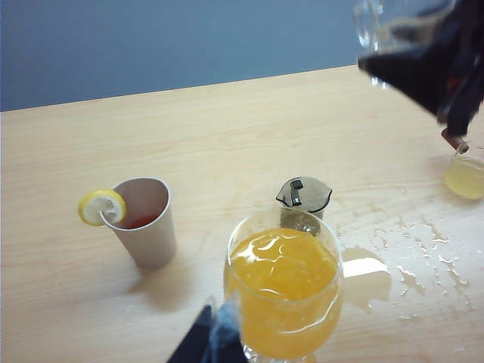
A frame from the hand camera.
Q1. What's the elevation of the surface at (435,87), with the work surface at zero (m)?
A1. 0.242

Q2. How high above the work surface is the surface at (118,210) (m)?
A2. 0.088

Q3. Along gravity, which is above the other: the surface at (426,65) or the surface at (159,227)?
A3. surface at (426,65)

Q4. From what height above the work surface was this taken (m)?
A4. 0.368

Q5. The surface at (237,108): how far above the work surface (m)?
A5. 0.000

